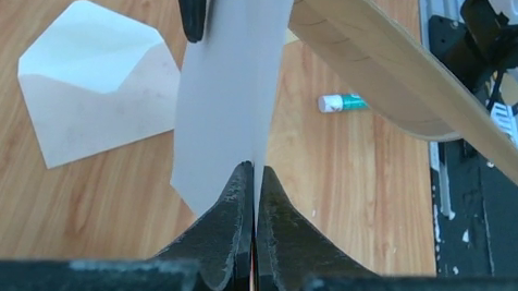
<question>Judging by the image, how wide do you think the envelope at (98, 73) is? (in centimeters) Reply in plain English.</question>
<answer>The real width of the envelope at (98, 73) is roughly 16.1 centimeters.</answer>
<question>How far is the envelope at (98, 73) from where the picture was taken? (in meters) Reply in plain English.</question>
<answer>The camera is separated from the envelope at (98, 73) by 0.502 meters.</answer>
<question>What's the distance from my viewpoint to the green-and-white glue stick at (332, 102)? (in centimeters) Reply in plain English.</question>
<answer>Looking through the camera, the green-and-white glue stick at (332, 102) is about 54.3 centimeters away.</answer>
